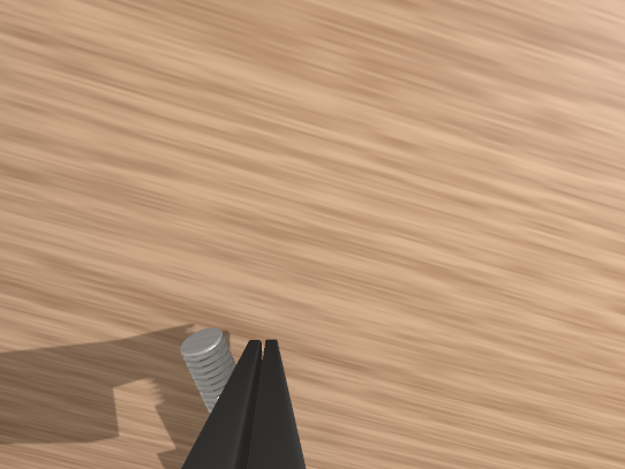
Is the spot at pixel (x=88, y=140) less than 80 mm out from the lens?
no
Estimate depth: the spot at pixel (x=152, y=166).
108 mm
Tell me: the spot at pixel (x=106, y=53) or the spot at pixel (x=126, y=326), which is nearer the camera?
the spot at pixel (x=106, y=53)
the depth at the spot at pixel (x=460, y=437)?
139 mm
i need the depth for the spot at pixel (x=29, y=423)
137 mm
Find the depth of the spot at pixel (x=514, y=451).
141 mm
